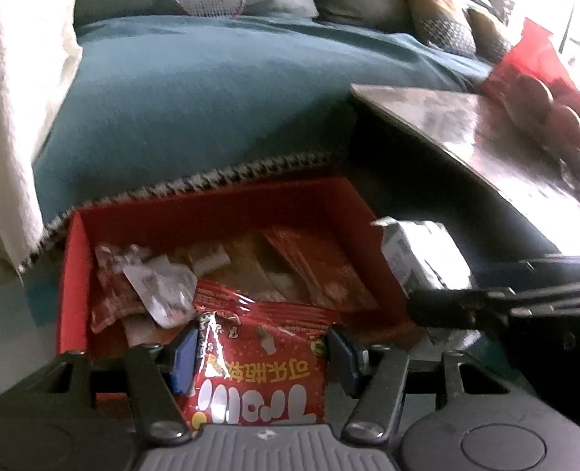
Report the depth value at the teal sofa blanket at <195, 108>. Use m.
It's 0.295 m away.
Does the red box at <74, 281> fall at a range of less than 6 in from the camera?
No
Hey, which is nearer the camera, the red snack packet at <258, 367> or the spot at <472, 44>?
The red snack packet at <258, 367> sits closer.
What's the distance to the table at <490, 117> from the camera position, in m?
0.461 m from the camera.
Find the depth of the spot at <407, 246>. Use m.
The depth is 0.164 m.
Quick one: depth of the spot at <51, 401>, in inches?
Its depth is about 2.2 in.
